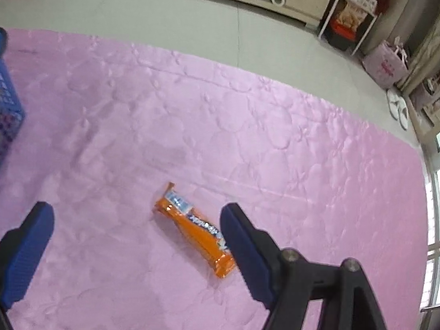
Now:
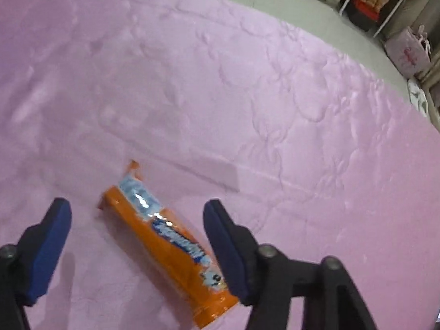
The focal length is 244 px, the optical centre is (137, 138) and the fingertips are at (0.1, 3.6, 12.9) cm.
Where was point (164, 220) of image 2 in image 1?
[193, 213]
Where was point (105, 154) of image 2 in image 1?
[150, 179]
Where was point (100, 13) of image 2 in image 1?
[131, 78]
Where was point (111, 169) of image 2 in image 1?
[156, 188]
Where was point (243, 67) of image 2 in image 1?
[232, 117]
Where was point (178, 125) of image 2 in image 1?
[193, 159]
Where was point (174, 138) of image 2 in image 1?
[192, 167]
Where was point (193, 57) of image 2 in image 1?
[199, 113]
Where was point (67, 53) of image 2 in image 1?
[113, 110]
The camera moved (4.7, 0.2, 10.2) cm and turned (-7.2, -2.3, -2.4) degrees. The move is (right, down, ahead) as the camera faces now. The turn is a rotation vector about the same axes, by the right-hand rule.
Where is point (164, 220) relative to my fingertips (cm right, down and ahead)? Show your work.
Match in image 1: (193, 213)
Lens distortion: too large to triangulate
Estimated depth ≈ 13.0 cm
Right of the camera = (x - centre x) · depth / focal length = (164 - 137) · 13.0 / 244 = 1.4 cm
Down from the camera = (y - centre y) · depth / focal length = (220 - 138) · 13.0 / 244 = 4.4 cm
Offset = (right, down, depth) - fingertips = (1.4, 4.4, 13.0) - (0.1, 3.6, 12.9) = (1.3, 0.8, 0.1) cm
Would the fingertips close on that exact spot? yes
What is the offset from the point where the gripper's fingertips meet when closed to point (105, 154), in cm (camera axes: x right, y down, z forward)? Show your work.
Match in image 1: (150, 179)
Lens distortion: small
Corrected for the turn = (150, 179) rotated by (7.2, 2.3, 2.4) degrees = (159, 149)
Shift in x = 159 - 105 = 54 px
Pixels from centre = 159 - 137 = 22 px
Depth = (focal length · move right - pixels from centre · move ahead) / shift = (244 · 4.7 - 22 · 10.2) / 54 = (1146.8 - 224.4) / 54 = 922.4 / 54 = 17.1 cm
Right of the camera = (x - centre x) · depth / focal length = (105 - 137) · 17.1 / 244 = -2.2 cm
Down from the camera = (y - centre y) · depth / focal length = (154 - 138) · 17.1 / 244 = 1.1 cm
Offset = (right, down, depth) - fingertips = (-2.2, 1.1, 17.1) - (0.1, 3.6, 12.9) = (-2.3, -2.5, 4.2) cm
Would the fingertips close on that exact spot? no
